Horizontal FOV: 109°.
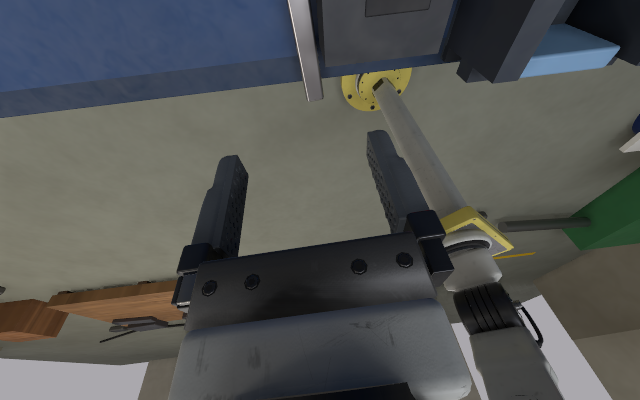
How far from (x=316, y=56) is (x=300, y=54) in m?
0.02

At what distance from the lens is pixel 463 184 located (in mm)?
2029

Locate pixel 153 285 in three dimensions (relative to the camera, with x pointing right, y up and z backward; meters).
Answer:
(-2.109, -1.083, -2.912)

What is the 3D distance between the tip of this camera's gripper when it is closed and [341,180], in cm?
171.7

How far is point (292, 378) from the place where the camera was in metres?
0.05

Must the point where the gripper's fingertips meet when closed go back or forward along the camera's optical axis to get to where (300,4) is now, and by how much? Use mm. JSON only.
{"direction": "forward", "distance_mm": 156}

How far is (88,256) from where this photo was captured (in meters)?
2.35

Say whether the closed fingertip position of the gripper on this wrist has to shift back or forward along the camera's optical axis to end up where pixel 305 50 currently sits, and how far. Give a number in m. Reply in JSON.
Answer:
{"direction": "forward", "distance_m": 0.196}

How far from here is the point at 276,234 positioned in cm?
238.1

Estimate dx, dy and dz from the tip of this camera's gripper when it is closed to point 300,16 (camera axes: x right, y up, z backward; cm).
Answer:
(-1.6, 20.9, -16.6)

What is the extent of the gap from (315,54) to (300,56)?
0.85 inches

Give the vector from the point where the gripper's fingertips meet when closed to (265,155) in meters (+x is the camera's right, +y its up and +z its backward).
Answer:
(-0.361, 0.276, -1.430)

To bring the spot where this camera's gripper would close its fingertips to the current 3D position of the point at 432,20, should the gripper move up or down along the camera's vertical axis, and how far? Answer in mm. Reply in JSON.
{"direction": "up", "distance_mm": 175}

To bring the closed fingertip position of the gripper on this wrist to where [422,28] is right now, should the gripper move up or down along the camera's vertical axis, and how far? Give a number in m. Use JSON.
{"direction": "up", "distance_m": 0.170}

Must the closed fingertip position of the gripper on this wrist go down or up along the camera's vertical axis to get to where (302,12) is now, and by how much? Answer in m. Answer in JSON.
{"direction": "up", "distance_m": 0.212}

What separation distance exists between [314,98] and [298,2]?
0.12m

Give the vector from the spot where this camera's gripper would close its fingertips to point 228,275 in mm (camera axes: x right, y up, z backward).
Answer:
(-19, -48, 58)

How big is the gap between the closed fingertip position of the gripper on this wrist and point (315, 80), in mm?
280

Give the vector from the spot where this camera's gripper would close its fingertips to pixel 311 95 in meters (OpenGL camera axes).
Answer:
(-0.005, 0.146, -0.248)

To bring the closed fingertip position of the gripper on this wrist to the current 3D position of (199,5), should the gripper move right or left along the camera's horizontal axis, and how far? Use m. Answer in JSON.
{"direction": "left", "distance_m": 0.142}
